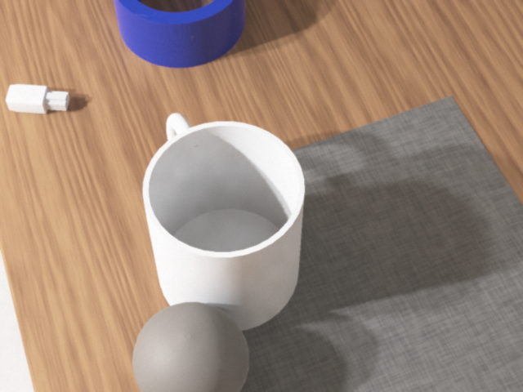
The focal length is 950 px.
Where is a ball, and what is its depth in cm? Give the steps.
Pixel: (190, 351)
Edges: (135, 347), (247, 347)
Size in the image = 247 - 135 = 112 px
Physical size ≈ 6.3 cm
Distance from the camera = focal length × physical size / size in the image = 950 × 6.3 / 112 = 53.4 cm
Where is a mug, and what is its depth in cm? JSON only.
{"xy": [225, 212], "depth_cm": 63.2}
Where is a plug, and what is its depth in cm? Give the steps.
Pixel: (35, 99)
Edges: (6, 97), (68, 101)
Size in the image = √((68 - 6)² + (101 - 97)²) = 62 px
Physical size ≈ 4.3 cm
Distance from the camera = focal length × physical size / size in the image = 950 × 4.3 / 62 = 65.9 cm
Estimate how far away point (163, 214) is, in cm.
58.7
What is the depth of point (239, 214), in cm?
63.1
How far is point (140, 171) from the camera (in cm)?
65.5
